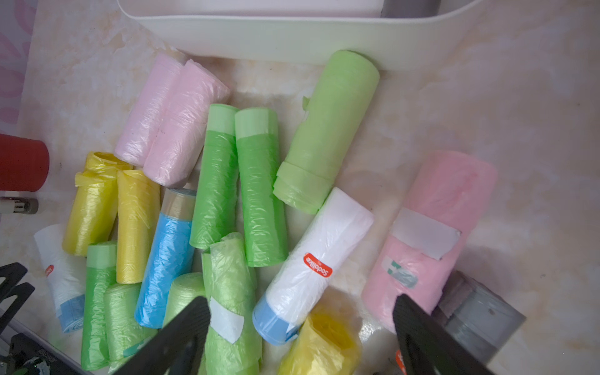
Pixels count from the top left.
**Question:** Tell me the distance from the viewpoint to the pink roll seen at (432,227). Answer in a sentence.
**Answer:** It's about 15.0 cm away.

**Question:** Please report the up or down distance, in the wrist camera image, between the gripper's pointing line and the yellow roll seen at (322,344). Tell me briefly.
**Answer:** Looks like 10.0 cm down.

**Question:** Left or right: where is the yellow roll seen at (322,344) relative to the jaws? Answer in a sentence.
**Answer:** I'm going with right.

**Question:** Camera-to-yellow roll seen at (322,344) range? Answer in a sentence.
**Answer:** It's about 17.6 cm away.

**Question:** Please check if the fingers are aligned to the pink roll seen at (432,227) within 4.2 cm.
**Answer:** Nope

